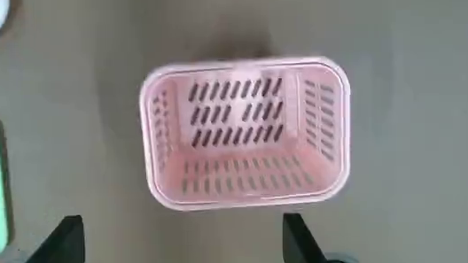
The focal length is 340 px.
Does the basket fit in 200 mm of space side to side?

no

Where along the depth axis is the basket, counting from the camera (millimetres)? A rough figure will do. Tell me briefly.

The camera is separated from the basket by 610 mm.

